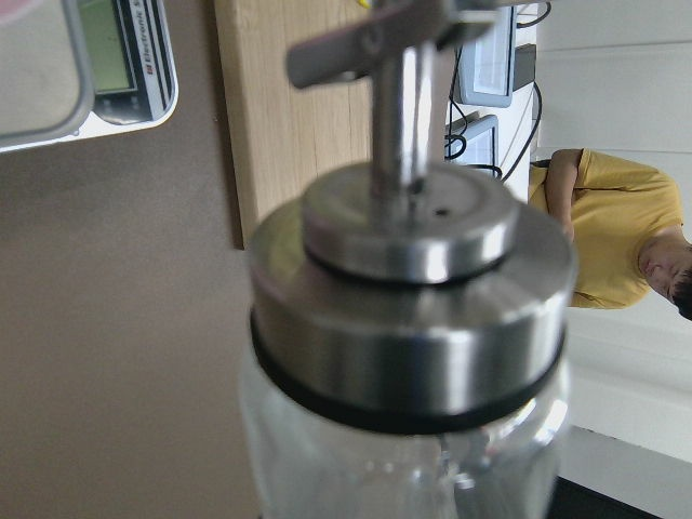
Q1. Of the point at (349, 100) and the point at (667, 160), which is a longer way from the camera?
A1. The point at (667, 160)

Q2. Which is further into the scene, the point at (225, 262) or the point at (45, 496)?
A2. The point at (225, 262)

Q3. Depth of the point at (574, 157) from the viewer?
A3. About 61.1 inches

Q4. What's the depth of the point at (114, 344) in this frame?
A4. About 10.7 inches

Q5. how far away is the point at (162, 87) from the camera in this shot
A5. About 9.8 inches

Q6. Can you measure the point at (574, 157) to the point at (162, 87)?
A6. About 60.9 inches

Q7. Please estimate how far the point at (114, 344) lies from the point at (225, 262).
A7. About 3.4 inches

